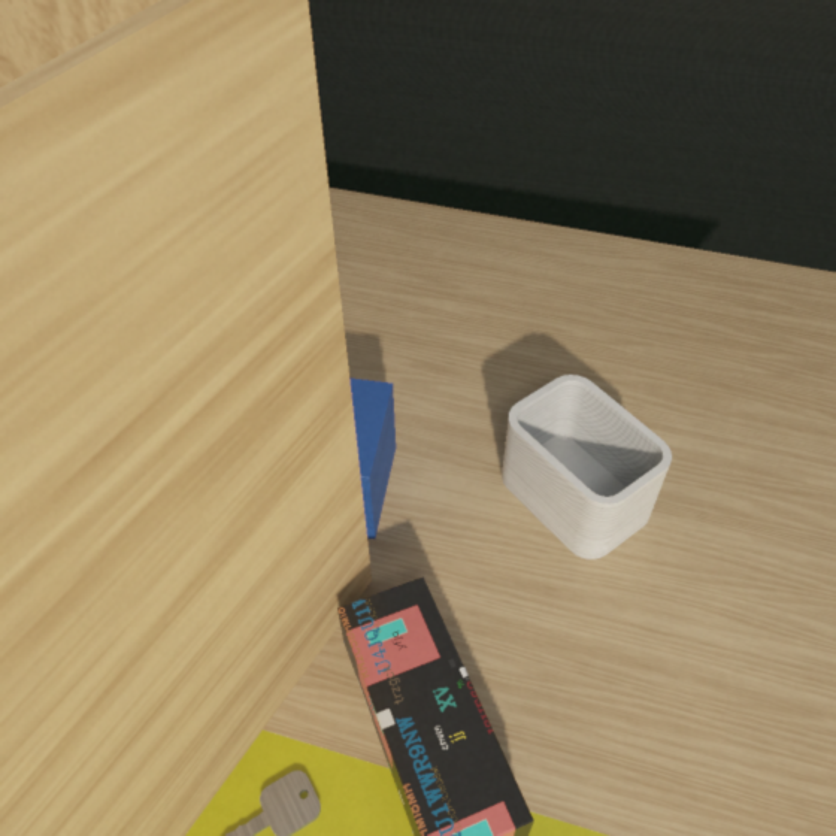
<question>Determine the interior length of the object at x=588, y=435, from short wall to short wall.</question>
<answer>7 centimetres</answer>
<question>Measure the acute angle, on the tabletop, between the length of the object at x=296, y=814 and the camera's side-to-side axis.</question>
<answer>31°</answer>
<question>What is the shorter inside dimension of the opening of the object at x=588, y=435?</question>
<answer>5 centimetres</answer>
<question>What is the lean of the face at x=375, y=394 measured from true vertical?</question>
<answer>90°</answer>
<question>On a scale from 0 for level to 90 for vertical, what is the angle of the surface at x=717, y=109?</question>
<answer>90°</answer>
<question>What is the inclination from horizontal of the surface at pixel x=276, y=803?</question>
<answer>0°</answer>
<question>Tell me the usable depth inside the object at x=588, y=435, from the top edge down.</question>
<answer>5 centimetres</answer>
